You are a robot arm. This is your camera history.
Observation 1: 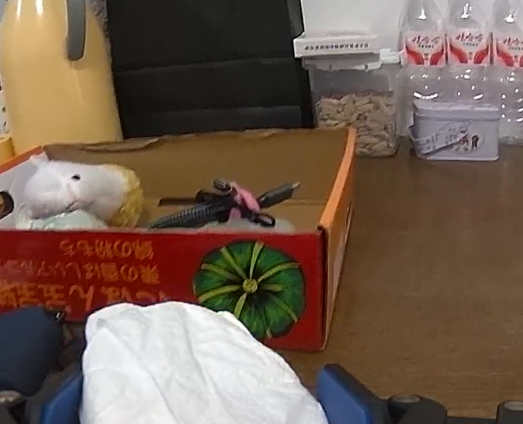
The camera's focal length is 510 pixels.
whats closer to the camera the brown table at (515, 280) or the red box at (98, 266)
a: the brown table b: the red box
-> b
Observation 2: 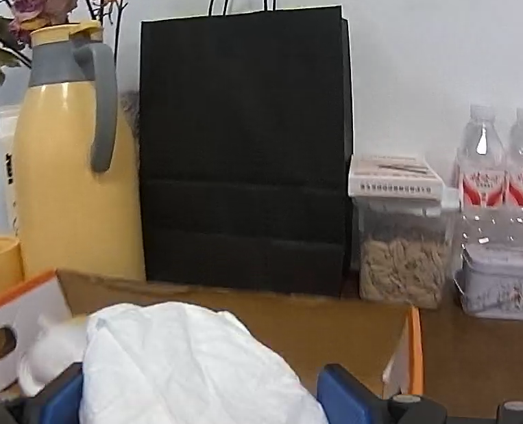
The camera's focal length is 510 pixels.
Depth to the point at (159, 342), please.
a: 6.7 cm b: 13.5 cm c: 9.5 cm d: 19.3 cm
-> b
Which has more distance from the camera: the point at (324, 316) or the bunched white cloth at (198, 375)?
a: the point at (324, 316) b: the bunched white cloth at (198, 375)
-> a
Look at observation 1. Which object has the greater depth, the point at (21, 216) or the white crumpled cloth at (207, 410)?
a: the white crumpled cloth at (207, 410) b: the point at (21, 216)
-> b
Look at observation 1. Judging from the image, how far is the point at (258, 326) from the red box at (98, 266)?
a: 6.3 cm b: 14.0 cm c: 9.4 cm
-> c
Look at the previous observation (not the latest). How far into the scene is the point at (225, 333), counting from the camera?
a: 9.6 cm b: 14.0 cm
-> b
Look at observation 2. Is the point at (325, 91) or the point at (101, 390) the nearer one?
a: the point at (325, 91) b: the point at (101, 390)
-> b
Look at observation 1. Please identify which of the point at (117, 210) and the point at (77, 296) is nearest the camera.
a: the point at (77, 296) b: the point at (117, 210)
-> a
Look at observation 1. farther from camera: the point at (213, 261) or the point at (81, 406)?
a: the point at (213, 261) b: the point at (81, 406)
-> a
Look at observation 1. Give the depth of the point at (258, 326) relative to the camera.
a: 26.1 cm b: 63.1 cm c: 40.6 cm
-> a
